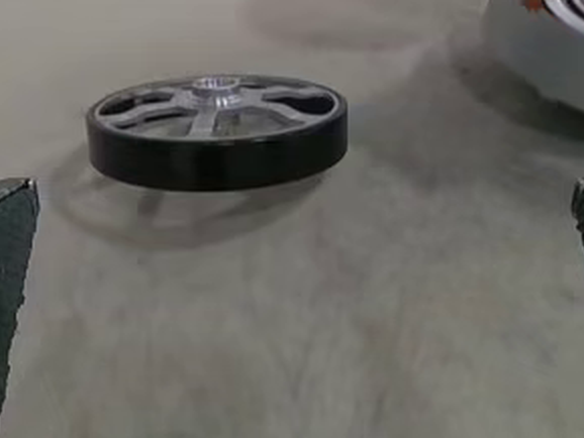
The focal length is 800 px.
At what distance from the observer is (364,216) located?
242 millimetres

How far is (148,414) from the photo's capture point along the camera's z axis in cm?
19.4

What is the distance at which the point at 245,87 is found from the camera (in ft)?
0.853

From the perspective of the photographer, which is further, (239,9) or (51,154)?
(239,9)

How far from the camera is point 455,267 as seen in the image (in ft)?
0.738

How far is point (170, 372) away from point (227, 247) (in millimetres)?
46

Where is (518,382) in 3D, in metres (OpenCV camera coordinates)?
(0.053, 0.038, 0.197)

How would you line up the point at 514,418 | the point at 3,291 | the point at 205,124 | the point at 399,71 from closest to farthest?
1. the point at 3,291
2. the point at 514,418
3. the point at 205,124
4. the point at 399,71

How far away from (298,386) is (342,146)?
76mm

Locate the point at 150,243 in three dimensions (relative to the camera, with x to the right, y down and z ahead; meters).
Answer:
(-0.043, 0.007, 0.239)

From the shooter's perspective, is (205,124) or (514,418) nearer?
(514,418)

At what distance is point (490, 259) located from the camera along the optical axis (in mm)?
226

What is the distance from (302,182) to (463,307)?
68 millimetres

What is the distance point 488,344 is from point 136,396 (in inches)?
3.44

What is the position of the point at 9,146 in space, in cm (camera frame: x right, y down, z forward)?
(-10.1, -2.6, 27.7)

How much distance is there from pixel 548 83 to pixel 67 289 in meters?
0.164

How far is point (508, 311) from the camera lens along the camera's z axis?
0.698ft

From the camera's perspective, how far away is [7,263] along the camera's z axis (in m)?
0.090

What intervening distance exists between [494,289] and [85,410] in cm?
10.9

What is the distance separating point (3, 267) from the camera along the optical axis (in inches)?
3.49

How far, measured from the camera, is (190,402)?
0.647ft

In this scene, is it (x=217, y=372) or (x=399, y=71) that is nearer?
(x=217, y=372)

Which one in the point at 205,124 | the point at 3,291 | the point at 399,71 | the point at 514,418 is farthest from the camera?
the point at 399,71
